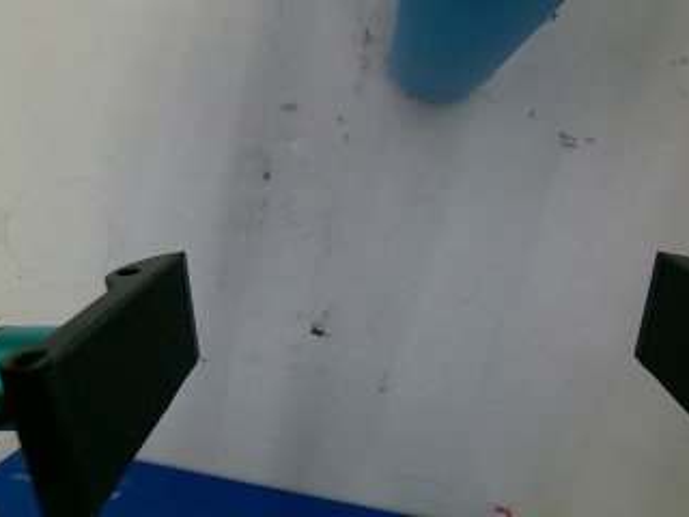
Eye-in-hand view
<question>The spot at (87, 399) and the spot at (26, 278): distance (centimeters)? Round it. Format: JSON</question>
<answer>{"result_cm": 20}</answer>
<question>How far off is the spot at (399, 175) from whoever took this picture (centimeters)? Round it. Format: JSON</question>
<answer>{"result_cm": 21}</answer>
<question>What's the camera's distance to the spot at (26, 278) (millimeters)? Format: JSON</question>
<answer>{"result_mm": 228}</answer>
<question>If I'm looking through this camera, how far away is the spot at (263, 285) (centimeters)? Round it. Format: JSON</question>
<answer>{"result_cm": 22}</answer>
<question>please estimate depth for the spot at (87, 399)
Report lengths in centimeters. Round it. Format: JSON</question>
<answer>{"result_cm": 7}</answer>
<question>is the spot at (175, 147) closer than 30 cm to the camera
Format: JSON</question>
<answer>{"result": true}</answer>
